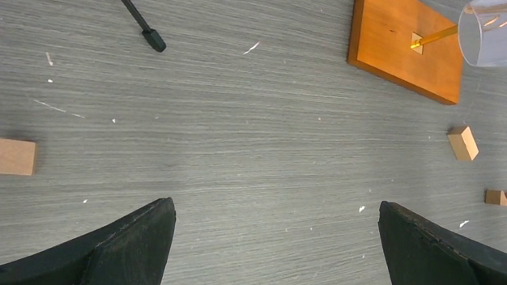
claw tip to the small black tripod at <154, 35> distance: 9.3 inches
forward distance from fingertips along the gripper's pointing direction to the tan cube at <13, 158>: 3.2 inches
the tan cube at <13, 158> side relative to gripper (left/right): left
